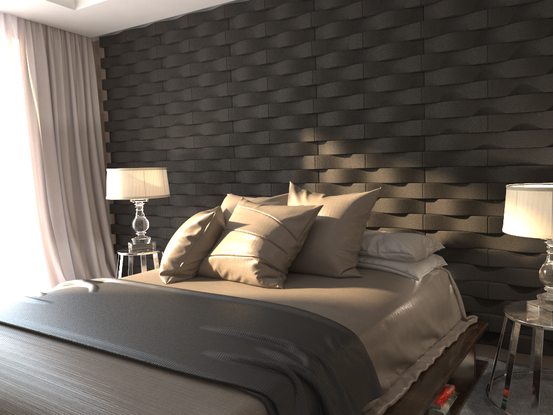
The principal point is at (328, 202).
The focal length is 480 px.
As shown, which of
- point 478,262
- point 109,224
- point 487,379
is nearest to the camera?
point 487,379

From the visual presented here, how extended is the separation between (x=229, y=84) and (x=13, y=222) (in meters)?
2.12

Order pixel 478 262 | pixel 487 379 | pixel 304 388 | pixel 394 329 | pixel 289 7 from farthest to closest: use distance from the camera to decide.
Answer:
1. pixel 289 7
2. pixel 478 262
3. pixel 487 379
4. pixel 394 329
5. pixel 304 388

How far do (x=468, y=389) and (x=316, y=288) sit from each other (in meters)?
1.00

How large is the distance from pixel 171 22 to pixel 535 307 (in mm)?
3576

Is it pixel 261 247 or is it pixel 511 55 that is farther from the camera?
pixel 511 55

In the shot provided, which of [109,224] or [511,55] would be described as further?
[109,224]

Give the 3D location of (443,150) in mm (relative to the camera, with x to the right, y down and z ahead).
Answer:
(708, -322, 2925)

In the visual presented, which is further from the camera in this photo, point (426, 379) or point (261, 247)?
point (261, 247)

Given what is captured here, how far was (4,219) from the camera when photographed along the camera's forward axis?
3.85 meters

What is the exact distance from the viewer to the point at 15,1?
3550mm

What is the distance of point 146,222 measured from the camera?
3.69m

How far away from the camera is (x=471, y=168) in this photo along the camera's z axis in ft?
9.38

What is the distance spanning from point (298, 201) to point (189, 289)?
839 mm

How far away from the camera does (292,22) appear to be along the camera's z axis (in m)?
3.44

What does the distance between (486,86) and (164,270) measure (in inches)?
82.5

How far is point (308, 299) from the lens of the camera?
2.16 meters

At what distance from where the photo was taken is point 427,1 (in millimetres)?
2896

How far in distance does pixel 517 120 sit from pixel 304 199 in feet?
4.28

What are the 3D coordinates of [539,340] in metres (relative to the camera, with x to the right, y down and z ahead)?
(0.96, 0.63, 2.18)

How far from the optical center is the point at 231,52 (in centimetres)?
376

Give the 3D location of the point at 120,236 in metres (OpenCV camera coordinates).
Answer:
(-2.03, 0.33, 4.63)

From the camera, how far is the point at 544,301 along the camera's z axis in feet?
7.49
